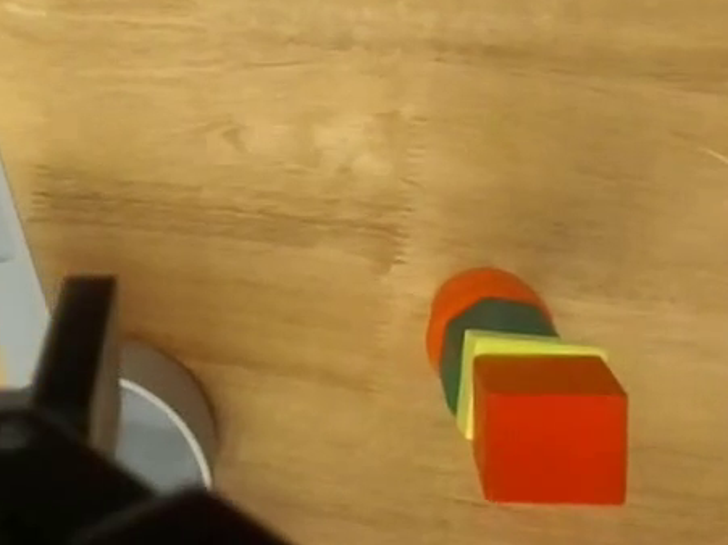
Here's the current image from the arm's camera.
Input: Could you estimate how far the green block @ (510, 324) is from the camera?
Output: 13.5 inches
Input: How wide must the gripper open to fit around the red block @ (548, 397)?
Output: 1.3 inches
